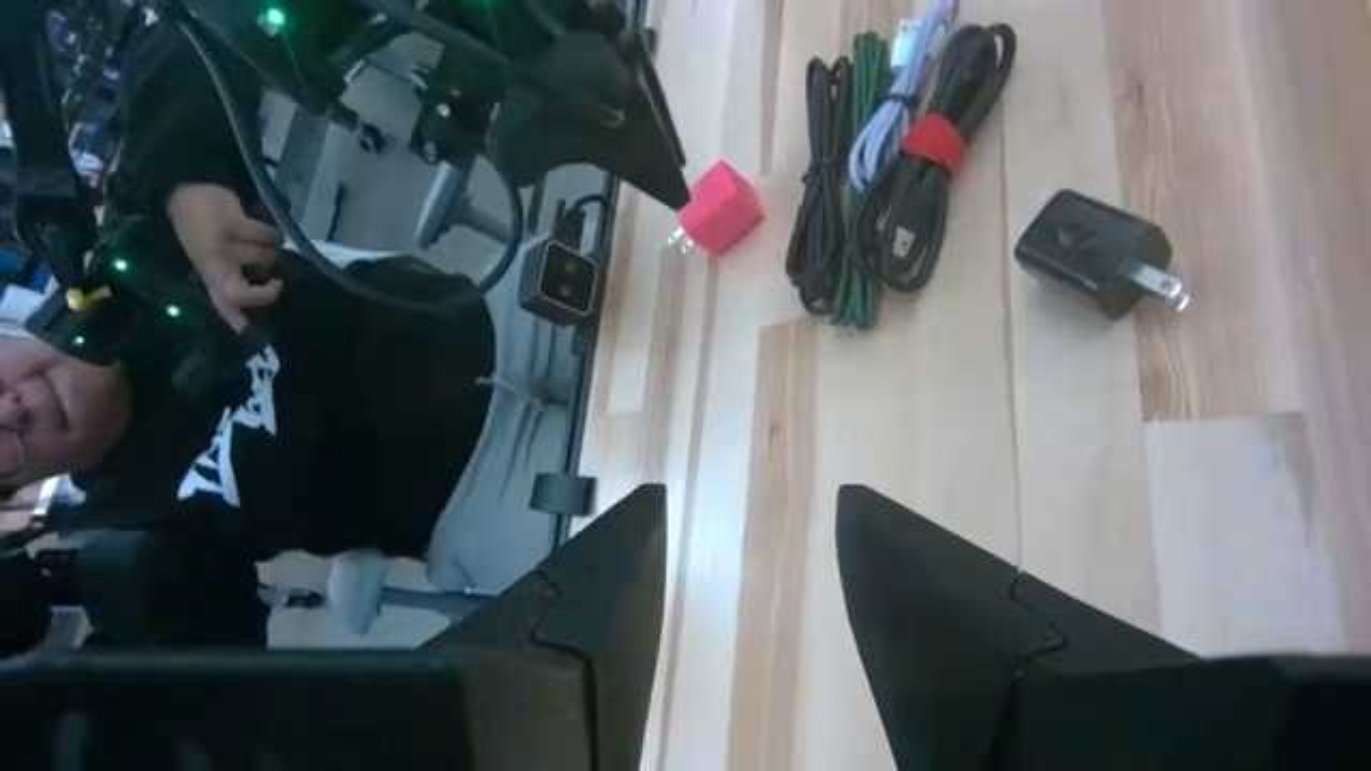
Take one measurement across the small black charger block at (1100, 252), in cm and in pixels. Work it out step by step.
True size ≈ 5.9 cm
Endpoints: (1040, 217), (1188, 303)
Size in the image = sqrt((1188 - 1040)^2 + (303 - 217)^2) = 171 px
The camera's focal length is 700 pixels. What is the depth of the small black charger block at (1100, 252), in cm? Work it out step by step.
Distance = focal length * true size / size in the image = 700 * 5.9 / 171 = 24.2 cm
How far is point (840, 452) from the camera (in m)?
0.332
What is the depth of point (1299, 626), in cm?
20.8
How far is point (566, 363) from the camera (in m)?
0.505
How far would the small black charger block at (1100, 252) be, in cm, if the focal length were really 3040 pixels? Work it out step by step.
Distance = focal length * true size / size in the image = 3040 * 5.9 / 171 = 104.9 cm
